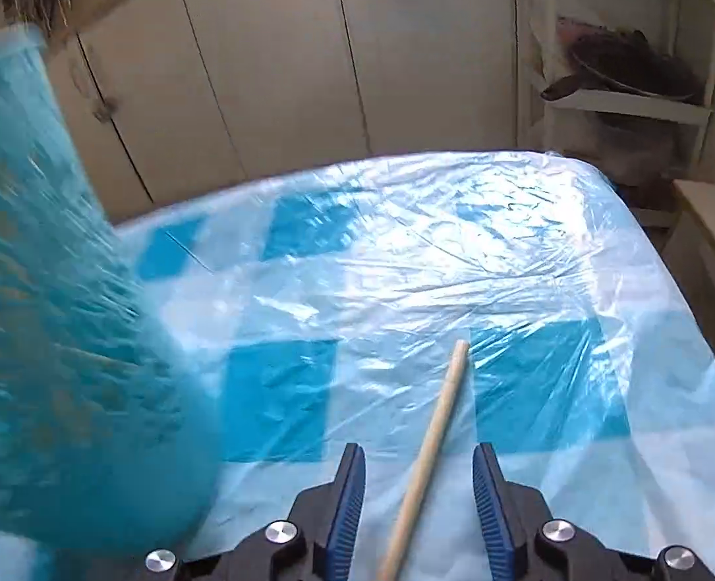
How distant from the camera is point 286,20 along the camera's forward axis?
0.781 meters

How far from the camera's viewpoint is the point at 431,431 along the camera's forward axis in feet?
0.434

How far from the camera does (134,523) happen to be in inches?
3.93

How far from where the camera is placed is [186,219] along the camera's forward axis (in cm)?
29.0

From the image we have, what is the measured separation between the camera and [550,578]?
5.7 centimetres

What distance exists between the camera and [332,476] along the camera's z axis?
13.5cm

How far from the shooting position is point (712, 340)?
481mm

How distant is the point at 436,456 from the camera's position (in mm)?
128

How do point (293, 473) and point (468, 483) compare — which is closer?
point (468, 483)

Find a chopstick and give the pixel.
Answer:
[412, 502]

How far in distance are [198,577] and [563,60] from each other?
866 millimetres

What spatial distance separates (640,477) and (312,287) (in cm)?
16.9

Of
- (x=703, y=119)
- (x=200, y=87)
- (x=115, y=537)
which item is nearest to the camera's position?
(x=115, y=537)

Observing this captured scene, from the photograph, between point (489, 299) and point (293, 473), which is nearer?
point (293, 473)

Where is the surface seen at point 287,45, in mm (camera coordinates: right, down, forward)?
(-184, -585, 827)

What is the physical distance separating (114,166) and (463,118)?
41.30 inches

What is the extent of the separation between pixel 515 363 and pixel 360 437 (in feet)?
0.217

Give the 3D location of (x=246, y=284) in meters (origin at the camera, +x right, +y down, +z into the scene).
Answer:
(-0.063, -0.005, 0.223)
